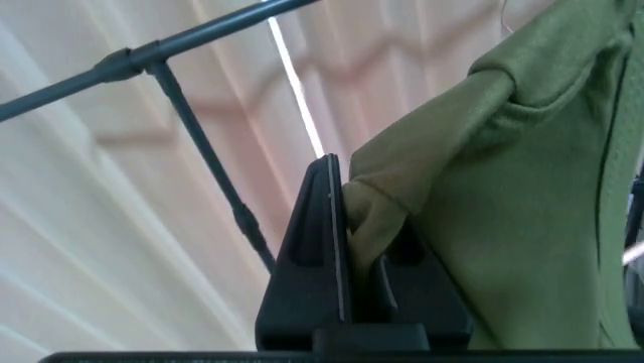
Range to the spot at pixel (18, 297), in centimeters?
85.0 centimeters
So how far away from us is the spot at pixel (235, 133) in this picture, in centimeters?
69.7 centimeters
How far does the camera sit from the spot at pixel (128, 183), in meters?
0.684 meters
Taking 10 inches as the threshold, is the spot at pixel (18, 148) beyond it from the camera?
yep
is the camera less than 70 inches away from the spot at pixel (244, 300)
yep
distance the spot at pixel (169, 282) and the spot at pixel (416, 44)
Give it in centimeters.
84.8 centimeters
